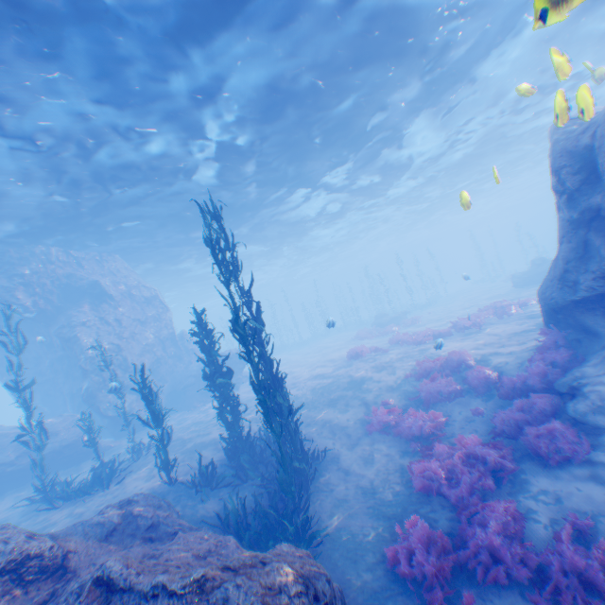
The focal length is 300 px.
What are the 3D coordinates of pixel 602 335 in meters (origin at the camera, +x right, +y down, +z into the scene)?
(8.08, 0.88, 8.15)

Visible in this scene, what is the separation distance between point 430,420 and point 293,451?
4.74 m

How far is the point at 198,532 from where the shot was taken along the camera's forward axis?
652 cm

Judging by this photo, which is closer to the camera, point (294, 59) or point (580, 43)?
point (294, 59)

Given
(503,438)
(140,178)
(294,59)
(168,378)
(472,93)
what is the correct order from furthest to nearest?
(168,378) → (472,93) → (140,178) → (294,59) → (503,438)

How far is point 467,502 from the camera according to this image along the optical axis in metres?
6.69

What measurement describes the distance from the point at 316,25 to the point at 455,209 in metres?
46.7

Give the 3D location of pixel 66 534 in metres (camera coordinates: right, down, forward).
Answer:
(-4.68, 4.61, 6.00)

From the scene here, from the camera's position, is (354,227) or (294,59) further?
(354,227)

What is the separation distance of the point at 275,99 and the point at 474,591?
16054mm

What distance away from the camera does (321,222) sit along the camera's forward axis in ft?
107

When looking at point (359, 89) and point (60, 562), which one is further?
point (359, 89)

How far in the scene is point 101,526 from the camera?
6.31 m

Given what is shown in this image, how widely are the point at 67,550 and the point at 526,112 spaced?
3169 centimetres

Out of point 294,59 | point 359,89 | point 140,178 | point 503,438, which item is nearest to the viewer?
point 503,438

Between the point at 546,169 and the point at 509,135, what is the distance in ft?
80.0

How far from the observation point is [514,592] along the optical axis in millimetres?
5191

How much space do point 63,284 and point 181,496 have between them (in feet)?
56.6

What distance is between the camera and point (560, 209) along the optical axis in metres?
9.03

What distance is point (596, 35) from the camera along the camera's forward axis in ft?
50.6

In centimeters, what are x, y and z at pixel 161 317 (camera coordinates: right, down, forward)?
(-1127, 117, 2412)

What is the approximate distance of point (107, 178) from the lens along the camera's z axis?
1425 centimetres

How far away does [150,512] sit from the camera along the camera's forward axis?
6934mm
